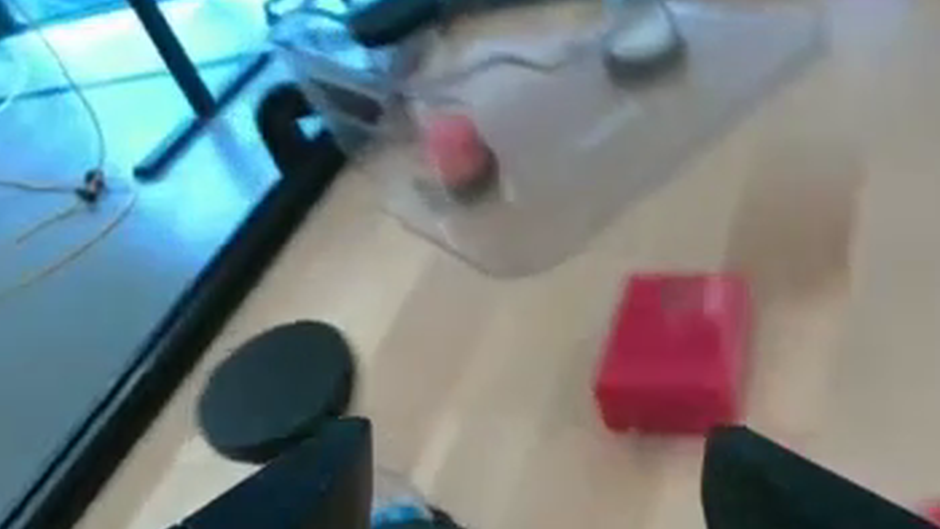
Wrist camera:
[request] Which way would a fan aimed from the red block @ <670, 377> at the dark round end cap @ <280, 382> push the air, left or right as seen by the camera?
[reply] Left
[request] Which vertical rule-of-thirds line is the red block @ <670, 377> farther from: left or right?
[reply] Left
